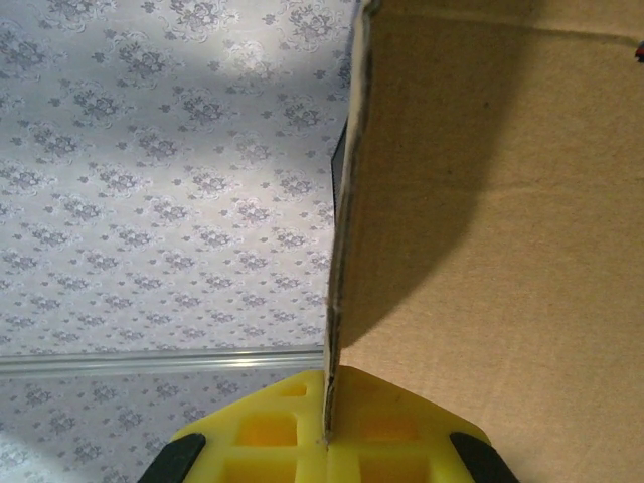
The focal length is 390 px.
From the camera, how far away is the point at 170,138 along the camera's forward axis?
532mm

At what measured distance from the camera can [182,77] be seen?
47.8 cm

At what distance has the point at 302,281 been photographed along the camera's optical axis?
773 mm

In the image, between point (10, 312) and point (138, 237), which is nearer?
point (138, 237)

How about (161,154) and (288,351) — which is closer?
(161,154)

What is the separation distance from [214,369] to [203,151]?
56.1 cm

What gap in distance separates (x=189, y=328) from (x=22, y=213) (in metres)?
0.382

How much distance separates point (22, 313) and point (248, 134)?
595 mm

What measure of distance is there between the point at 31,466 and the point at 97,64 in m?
0.746

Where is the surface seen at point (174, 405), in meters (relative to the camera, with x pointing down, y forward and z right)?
(0.353, 0.844, -0.322)

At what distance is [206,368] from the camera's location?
35.73 inches

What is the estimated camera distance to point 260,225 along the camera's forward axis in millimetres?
661

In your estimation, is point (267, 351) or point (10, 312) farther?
point (267, 351)

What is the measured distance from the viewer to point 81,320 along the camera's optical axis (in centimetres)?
78.7

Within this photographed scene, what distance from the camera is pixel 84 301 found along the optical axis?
746mm

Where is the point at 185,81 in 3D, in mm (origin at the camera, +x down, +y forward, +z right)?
(-198, 481, -170)

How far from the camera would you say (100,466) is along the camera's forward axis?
746 mm
